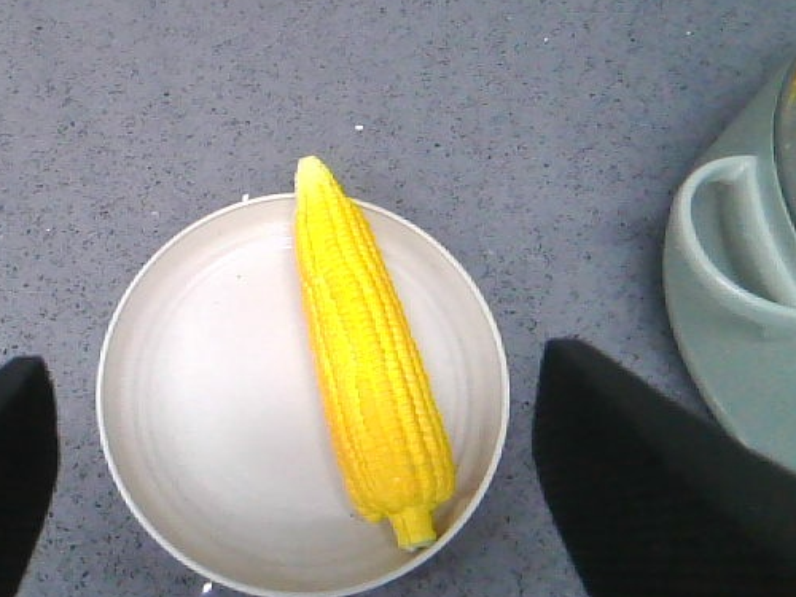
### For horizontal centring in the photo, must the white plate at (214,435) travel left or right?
right

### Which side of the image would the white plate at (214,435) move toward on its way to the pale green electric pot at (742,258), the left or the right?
right

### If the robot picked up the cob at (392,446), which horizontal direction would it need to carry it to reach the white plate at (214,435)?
left

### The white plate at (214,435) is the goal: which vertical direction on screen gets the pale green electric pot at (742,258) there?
down

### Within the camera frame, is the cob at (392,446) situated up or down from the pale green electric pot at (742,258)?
down

